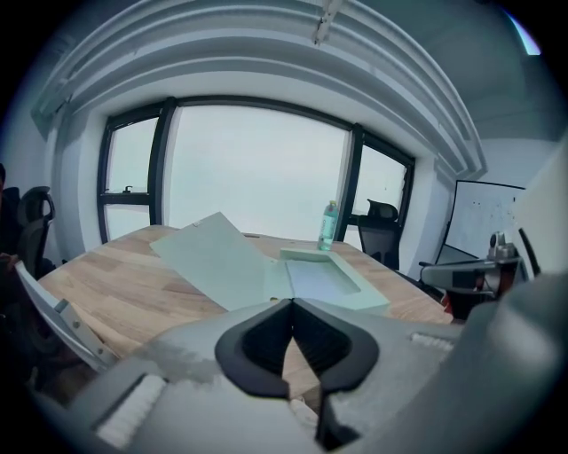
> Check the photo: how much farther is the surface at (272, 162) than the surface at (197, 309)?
approx. 77.5 cm
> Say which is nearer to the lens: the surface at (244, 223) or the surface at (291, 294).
the surface at (291, 294)
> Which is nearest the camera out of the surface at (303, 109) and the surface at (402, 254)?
the surface at (303, 109)
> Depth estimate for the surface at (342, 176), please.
approx. 111.4 cm
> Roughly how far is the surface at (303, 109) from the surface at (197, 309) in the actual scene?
approx. 136.7 cm
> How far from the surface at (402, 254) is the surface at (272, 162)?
approx. 170.4 cm
